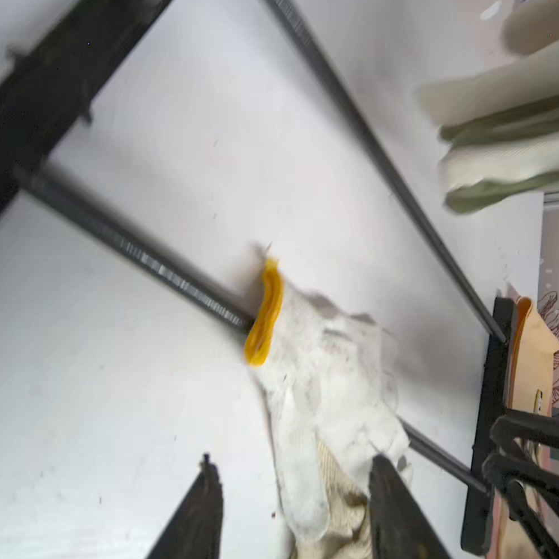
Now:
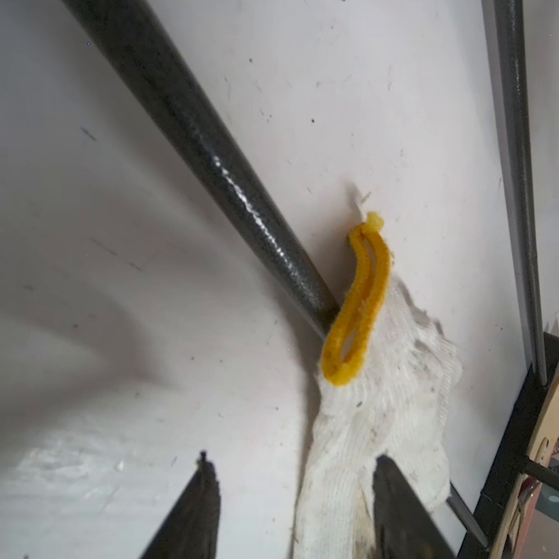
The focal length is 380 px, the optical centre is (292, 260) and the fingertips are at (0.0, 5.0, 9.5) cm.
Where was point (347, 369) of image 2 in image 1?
[259, 354]
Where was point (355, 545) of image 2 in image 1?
[328, 486]
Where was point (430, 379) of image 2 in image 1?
[342, 352]
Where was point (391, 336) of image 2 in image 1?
[299, 329]
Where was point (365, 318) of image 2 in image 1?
[268, 322]
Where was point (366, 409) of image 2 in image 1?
[295, 381]
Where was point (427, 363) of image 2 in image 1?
[335, 342]
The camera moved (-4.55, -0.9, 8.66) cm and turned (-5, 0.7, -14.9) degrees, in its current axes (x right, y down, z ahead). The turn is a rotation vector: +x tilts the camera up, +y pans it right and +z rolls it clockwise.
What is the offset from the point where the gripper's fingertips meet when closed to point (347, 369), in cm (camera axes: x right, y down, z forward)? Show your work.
In image 1: (259, 354)
Lens distortion: small
Without the rotation = (259, 354) rotated by (5, -0.7, 14.9) degrees = (236, 308)
Parallax in x = 236 - 347 = -111 px
Pixels from centre = 236 - 292 = -56 px
Depth = (focal length * move right - pixels from centre * move ahead) / parallax = (380 * (-4.55) - (-56) * 8.66) / (-111) = (-1729 - (-484.96)) / (-111) = -1244.04 / (-111) = 11.2 cm
Right of the camera: about 1.6 cm
Down from the camera: about 3.0 cm
Offset = (right, down, depth) - fingertips = (1.6, 3.0, 11.2) - (0.0, 5.0, 9.5) = (1.6, -2.0, 1.7) cm
Between the fingers? no
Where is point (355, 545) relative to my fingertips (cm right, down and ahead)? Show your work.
In image 1: (328, 486)
Lens distortion: small
Without the rotation = (328, 486) rotated by (5, -0.7, 14.9) degrees = (269, 444)
Parallax in y = 444 - 545 = -101 px
Pixels from centre = 444 - 260 = 184 px
Depth = (focal length * move down - pixels from centre * move ahead) / parallax = (380 * (-0.9) - 184 * 8.66) / (-101) = (-342 - 1593.44) / (-101) = -1935.44 / (-101) = 19.2 cm
Right of the camera: about 3.1 cm
Down from the camera: about 13.5 cm
Offset = (right, down, depth) - fingertips = (3.1, 13.5, 19.2) - (0.0, 5.0, 9.5) = (3.1, 8.5, 9.7) cm
Between the fingers? no
